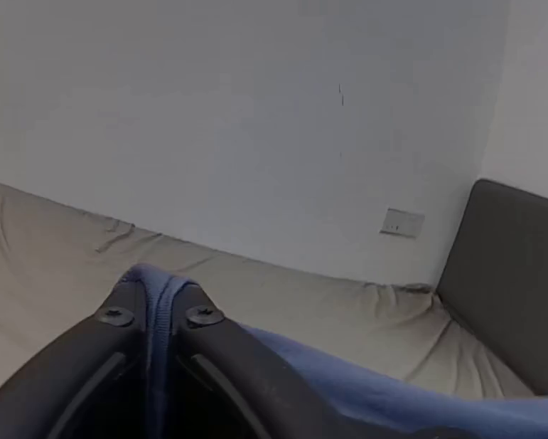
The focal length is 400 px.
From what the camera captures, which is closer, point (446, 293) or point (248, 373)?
point (248, 373)

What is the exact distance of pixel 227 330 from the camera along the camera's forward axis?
0.298 ft

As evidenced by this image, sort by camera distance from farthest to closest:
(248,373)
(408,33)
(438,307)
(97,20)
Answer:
(438,307) → (408,33) → (97,20) → (248,373)

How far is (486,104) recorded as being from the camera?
1.49 metres

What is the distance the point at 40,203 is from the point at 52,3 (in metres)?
0.72

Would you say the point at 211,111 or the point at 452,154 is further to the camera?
the point at 452,154

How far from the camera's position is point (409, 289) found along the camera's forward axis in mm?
1637

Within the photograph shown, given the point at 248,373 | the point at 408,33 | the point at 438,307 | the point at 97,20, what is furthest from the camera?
the point at 438,307

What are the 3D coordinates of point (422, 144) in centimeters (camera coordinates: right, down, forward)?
(57.0, -25.0, 148.2)

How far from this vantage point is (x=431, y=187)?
1540 millimetres

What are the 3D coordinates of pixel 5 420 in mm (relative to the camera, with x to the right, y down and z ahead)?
(-39, 36, 52)

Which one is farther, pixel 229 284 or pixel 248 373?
pixel 229 284

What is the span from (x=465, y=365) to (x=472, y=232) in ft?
1.79

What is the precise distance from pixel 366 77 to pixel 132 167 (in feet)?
2.90

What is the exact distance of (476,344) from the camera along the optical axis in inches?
50.06

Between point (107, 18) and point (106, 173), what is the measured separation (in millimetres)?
548

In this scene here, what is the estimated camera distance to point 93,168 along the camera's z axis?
1303 mm

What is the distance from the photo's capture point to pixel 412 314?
1395 millimetres

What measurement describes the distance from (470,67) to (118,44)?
52.81 inches

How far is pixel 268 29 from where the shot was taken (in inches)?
49.73

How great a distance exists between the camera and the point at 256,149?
1.38 m

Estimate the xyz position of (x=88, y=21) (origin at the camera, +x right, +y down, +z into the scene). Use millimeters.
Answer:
(-616, -660, 1145)

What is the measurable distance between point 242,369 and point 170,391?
29 mm
